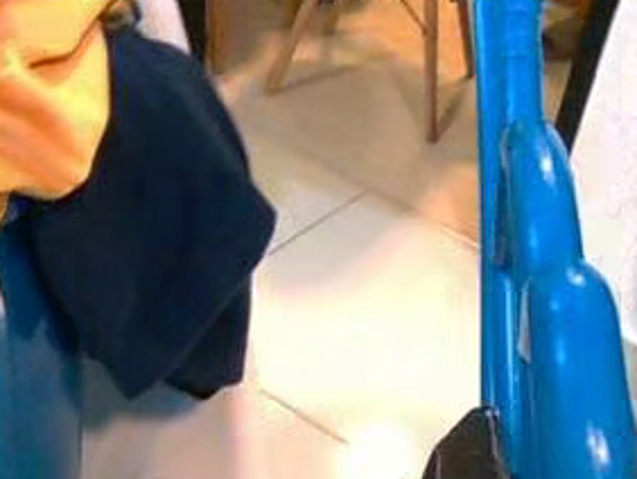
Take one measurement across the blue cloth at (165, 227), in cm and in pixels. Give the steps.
Real size ~ 13.1 cm
Edges: (103, 363), (223, 105)
Size in pixels = sqrt((223 - 103)**2 + (363 - 105)**2) = 285 px
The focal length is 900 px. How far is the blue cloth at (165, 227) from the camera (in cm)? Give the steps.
Distance = focal length * real size / size in pixels = 900 * 13.1 / 285 = 41.4 cm
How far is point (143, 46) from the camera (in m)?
0.38
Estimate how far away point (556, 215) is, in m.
0.09
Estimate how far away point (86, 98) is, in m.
0.34
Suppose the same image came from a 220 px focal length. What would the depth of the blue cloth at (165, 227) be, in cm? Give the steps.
Distance = focal length * real size / size in pixels = 220 * 13.1 / 285 = 10.1 cm
